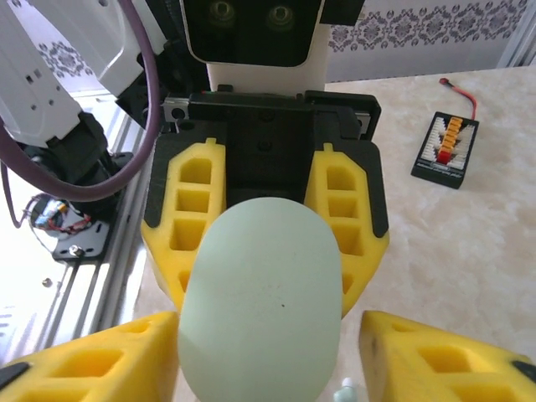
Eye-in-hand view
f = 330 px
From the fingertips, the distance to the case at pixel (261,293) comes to 1.9 cm.
